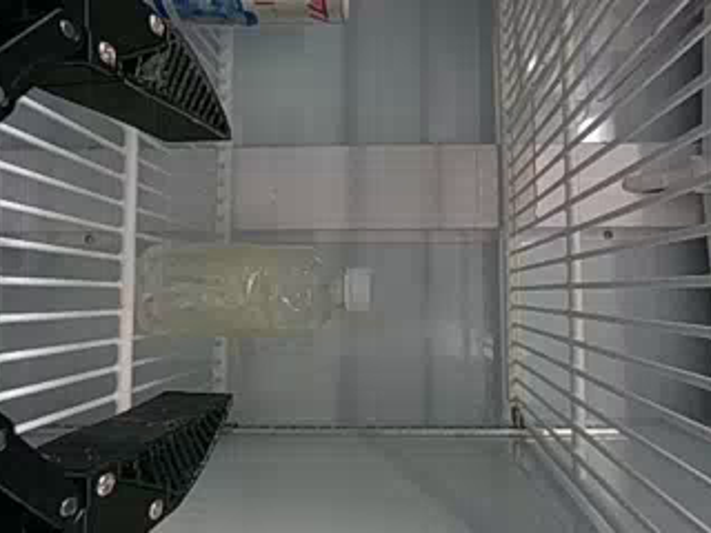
The distance of the spot at x=241, y=98 from the upright white-capped bottle @ x=254, y=292 is about 27.8cm.
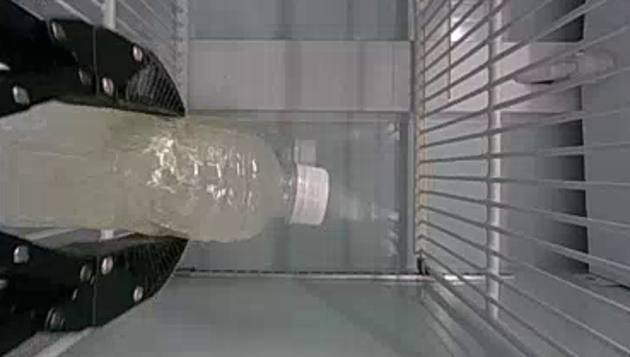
The distance of the spot at x=145, y=12 from the bottle @ x=227, y=181 is about 34.0cm.
